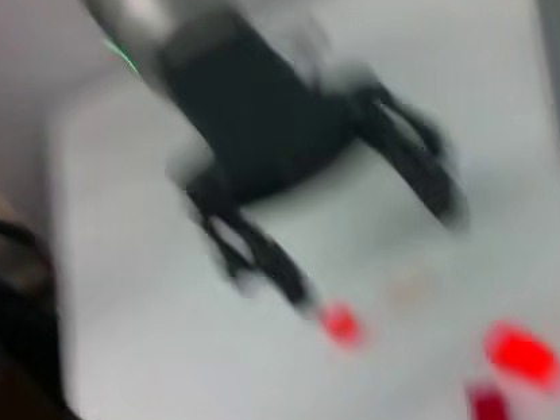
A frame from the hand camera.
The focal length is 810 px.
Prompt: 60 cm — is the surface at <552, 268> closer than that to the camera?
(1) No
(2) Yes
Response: (2)

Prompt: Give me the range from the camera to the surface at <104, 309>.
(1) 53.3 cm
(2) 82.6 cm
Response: (1)

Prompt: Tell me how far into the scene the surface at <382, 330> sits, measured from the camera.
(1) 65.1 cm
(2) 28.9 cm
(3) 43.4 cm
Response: (3)

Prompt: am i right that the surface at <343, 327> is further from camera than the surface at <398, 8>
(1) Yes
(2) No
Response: (2)

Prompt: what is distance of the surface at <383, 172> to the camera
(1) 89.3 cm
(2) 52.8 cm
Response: (2)

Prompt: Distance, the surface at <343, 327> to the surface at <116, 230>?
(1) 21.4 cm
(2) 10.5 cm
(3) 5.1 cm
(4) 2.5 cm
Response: (1)

